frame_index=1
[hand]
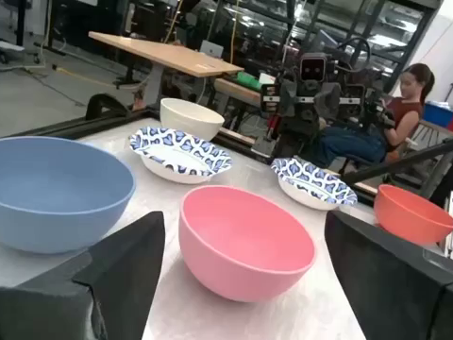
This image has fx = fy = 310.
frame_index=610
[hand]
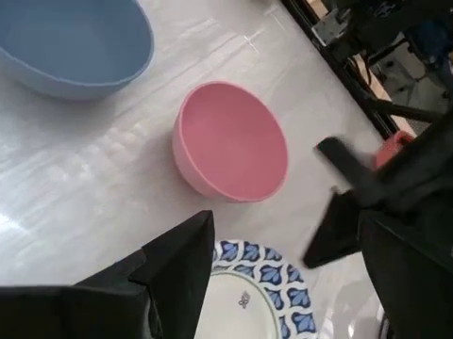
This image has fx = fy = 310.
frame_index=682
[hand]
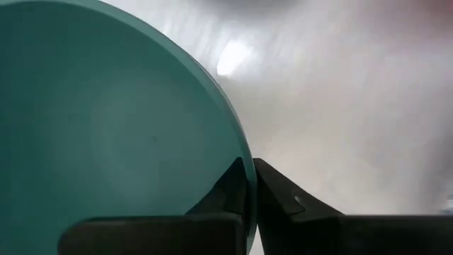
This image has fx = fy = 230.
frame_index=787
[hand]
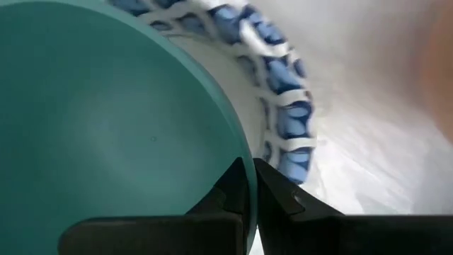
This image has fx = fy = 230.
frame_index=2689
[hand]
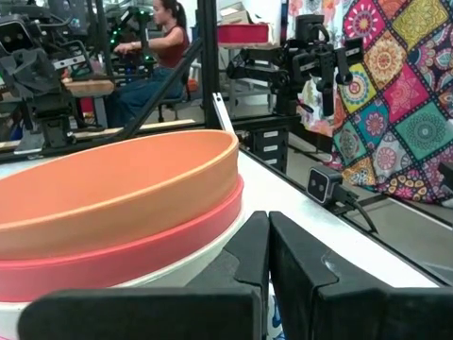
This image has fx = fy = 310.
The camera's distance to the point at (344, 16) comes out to 229.4 cm.
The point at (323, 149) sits 287.6 cm from the camera.
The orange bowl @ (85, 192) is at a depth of 23.8 cm.
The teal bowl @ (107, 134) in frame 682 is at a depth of 13.5 cm.
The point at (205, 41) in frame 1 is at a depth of 258.3 cm.
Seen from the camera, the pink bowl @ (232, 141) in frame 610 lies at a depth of 42.5 cm.
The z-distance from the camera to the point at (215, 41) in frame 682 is 22.0 cm.
